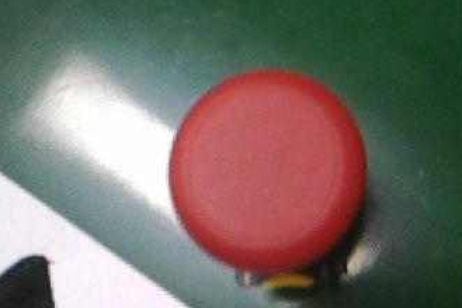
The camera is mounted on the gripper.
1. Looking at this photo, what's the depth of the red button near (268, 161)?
Somewhere near 13.6 cm.
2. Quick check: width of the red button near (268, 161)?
I'd put it at 3.9 cm.
